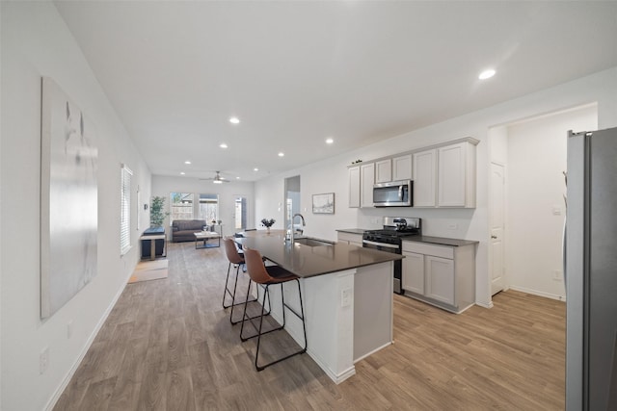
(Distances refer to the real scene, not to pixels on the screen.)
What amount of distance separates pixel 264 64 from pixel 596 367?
3005 mm

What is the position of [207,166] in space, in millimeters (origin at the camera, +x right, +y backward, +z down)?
(-3282, -7301, -1288)

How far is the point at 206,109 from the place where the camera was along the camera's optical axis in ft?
10.2

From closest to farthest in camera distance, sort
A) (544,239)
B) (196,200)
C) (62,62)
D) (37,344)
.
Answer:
(37,344) < (62,62) < (544,239) < (196,200)

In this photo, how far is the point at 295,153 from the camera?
18.6ft

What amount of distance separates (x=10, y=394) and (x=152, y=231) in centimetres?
586

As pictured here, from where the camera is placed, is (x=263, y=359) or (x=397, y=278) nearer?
(x=263, y=359)

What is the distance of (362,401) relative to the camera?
158 centimetres

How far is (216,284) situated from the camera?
4004 millimetres

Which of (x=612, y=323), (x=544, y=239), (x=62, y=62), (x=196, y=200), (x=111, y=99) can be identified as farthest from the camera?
(x=196, y=200)

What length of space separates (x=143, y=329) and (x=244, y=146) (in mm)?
3739

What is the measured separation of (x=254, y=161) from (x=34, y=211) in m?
5.45

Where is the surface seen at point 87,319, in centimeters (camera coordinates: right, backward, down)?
(-212, -214, 109)

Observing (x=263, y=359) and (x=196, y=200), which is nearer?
(x=263, y=359)

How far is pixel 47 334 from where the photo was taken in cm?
148

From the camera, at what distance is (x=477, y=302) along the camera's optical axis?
125 inches

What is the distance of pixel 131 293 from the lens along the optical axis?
357 centimetres

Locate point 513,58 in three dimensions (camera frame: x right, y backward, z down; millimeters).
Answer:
(1883, -2061, -1356)

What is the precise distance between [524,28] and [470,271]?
2.76 metres

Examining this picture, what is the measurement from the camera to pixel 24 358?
1242 mm

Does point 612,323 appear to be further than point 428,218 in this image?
No

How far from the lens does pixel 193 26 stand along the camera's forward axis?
1687mm

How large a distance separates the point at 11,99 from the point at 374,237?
12.9 ft
